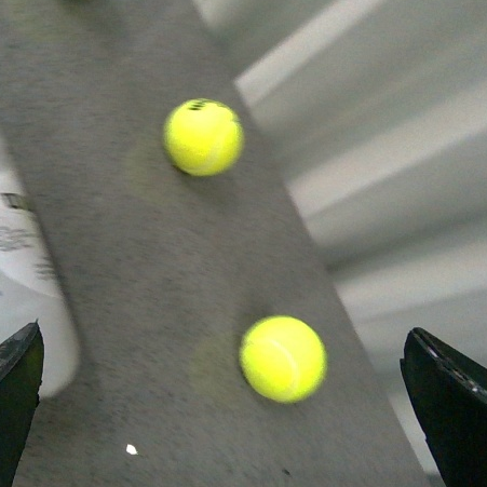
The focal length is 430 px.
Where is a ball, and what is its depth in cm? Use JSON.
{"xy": [283, 357], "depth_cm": 33.4}
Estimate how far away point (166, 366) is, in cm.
34.2
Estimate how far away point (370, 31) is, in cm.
45.0
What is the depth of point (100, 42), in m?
0.470
